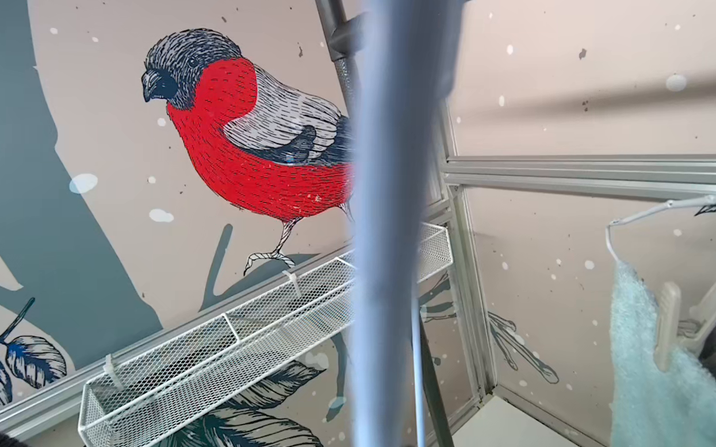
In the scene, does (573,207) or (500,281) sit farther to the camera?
(500,281)

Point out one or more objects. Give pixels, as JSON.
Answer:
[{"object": "bare pale blue hanger", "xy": [394, 203]}]

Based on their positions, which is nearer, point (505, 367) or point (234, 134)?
point (234, 134)

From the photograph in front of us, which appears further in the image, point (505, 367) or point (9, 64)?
point (505, 367)

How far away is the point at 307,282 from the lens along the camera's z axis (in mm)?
521

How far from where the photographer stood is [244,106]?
0.500m

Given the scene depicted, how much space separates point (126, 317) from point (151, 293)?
3.5 centimetres

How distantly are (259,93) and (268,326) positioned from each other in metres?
0.274

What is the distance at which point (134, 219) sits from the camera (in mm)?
456

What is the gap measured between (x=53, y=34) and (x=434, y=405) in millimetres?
504

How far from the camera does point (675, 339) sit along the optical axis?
0.685 ft

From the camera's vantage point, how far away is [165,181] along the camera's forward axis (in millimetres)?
467

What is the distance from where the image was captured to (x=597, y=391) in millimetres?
557

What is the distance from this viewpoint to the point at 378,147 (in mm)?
74

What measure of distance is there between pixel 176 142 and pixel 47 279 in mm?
185

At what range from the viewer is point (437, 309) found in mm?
701

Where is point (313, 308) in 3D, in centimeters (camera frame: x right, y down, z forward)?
(-5.7, 10.7, 51.5)

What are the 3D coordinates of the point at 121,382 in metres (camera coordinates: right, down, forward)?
(-0.250, 0.159, 0.425)
